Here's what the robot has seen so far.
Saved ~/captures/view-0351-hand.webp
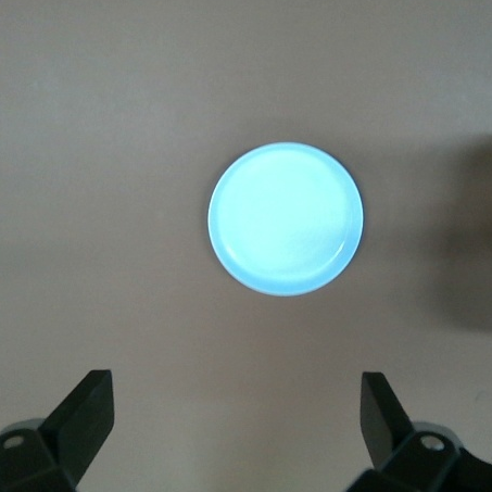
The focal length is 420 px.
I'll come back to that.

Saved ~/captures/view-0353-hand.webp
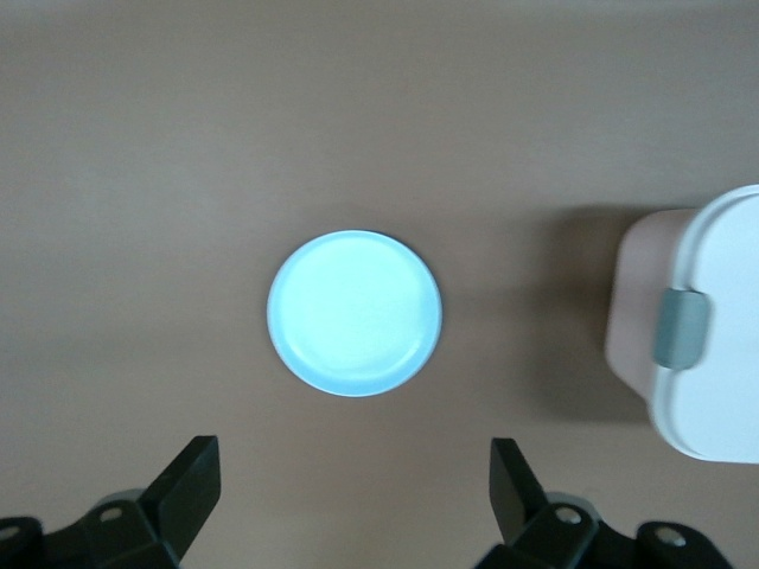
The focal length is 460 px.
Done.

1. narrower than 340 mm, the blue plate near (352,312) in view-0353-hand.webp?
Yes.
